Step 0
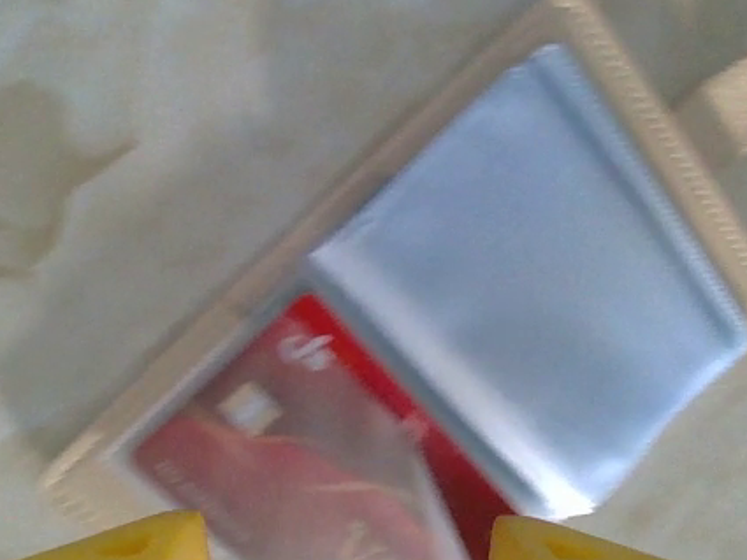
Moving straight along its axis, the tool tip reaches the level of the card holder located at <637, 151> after 3.6in.
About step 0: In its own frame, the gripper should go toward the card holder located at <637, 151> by 2.6in right and 1.3in up.
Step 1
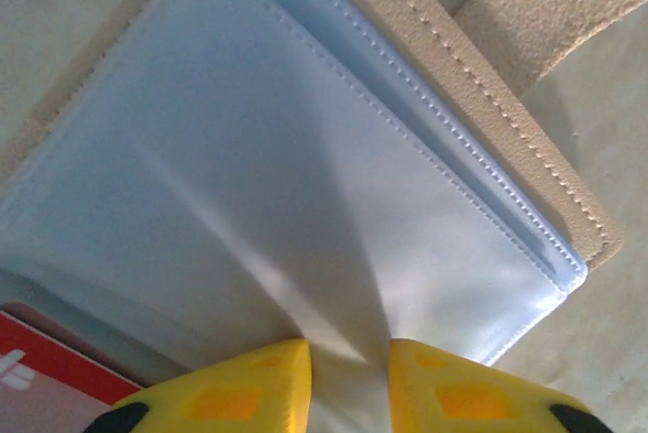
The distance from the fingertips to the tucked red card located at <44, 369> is 2.3in.
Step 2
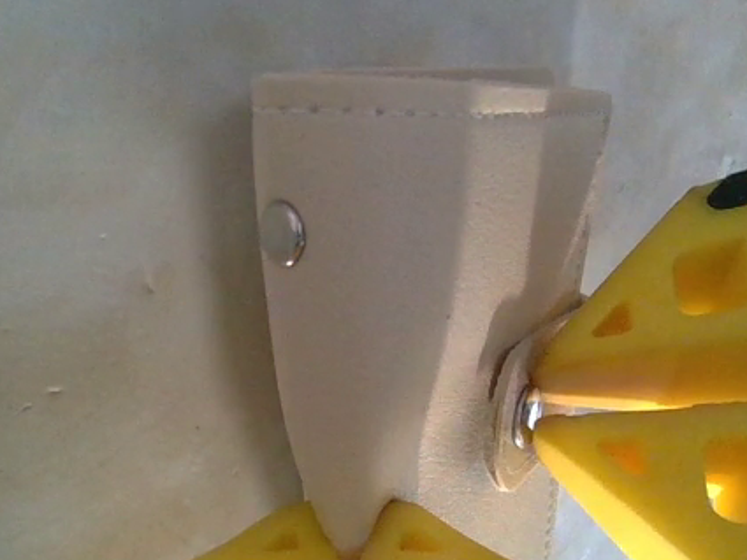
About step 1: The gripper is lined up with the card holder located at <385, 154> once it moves 0.3in right and 1.8in up.
